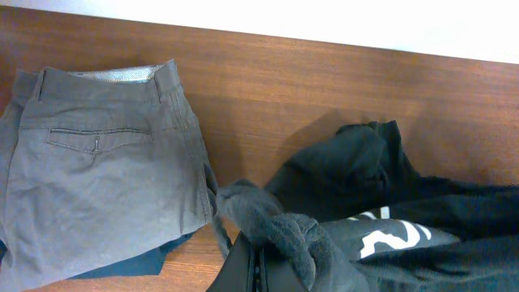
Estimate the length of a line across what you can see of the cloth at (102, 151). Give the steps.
Physical span ≈ 27.4 cm
Endpoints: (98, 72), (109, 264)
Span in pixels = sqrt((109 - 98)^2 + (264 - 72)^2) = 192 px
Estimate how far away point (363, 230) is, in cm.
34.6
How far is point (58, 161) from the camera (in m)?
0.326
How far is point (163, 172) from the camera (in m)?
0.333
